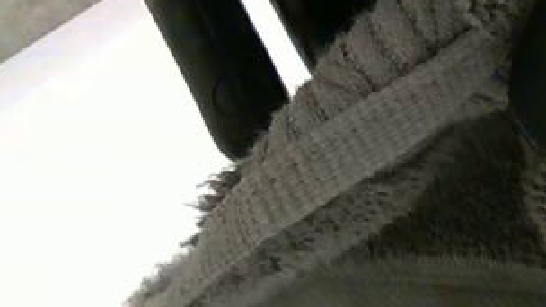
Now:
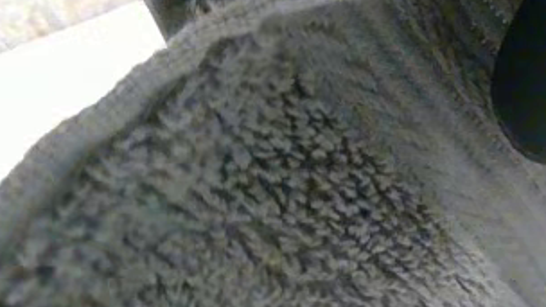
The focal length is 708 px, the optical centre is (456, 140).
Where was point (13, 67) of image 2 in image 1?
out of view
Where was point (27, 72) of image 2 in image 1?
out of view
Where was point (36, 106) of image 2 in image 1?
out of view
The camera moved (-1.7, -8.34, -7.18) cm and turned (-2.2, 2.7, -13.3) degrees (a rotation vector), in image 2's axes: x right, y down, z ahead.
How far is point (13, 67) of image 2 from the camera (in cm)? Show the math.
In image 1: out of view, so can't triangulate
Depth by eye ≈ 61.6 cm
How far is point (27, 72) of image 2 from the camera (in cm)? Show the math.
In image 1: out of view, so can't triangulate
Depth by eye ≈ 60.2 cm
